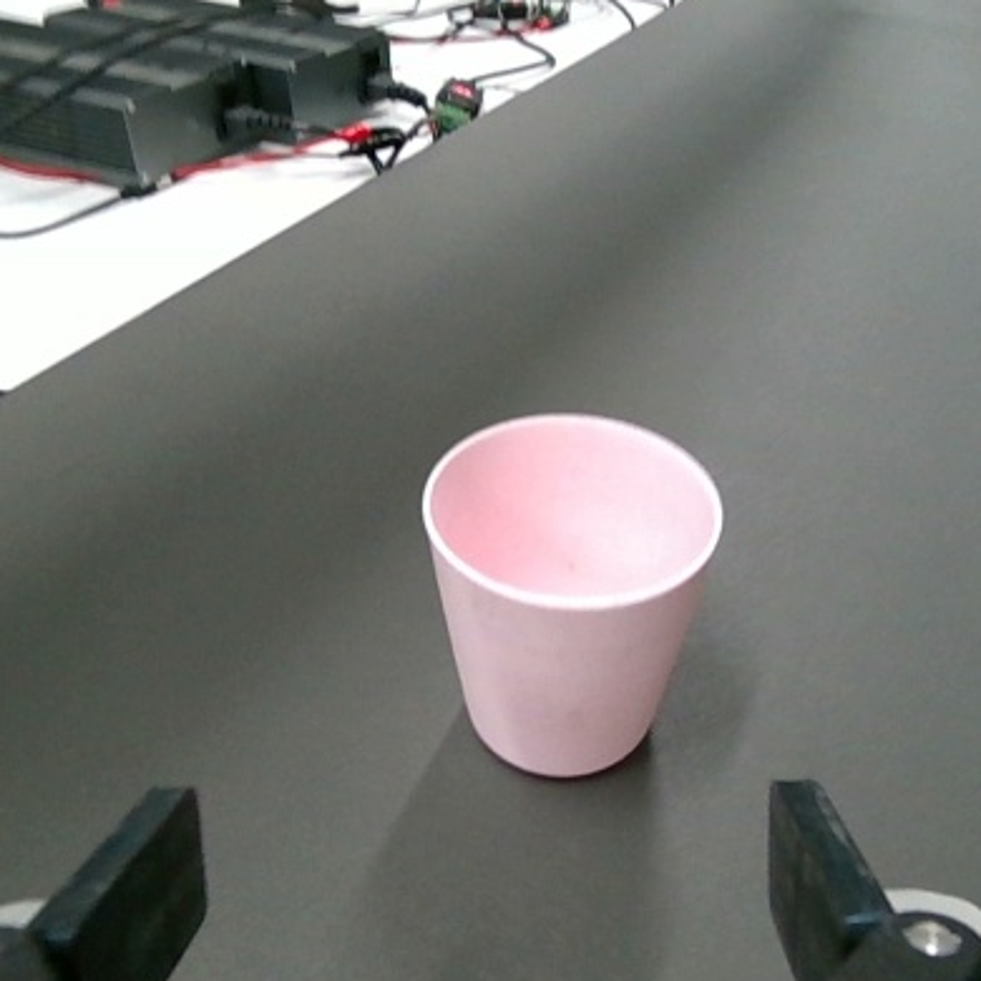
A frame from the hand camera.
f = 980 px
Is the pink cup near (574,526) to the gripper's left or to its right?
right

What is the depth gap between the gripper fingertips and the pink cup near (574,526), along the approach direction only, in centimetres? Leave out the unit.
12.6

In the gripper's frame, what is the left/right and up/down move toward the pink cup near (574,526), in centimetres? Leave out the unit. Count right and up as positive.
(1.7, 3.8)

